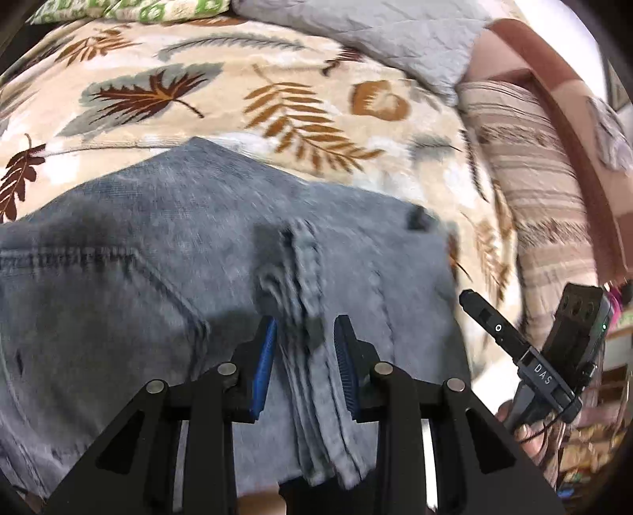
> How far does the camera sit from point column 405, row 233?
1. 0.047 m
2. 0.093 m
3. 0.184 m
3
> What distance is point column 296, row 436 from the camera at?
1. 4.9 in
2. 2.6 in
1
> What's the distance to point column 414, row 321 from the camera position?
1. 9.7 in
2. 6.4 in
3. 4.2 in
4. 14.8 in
2
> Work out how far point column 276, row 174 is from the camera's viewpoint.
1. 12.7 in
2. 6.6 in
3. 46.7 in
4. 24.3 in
2
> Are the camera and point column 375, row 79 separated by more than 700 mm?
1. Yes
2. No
2
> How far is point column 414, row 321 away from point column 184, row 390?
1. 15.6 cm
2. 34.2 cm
1
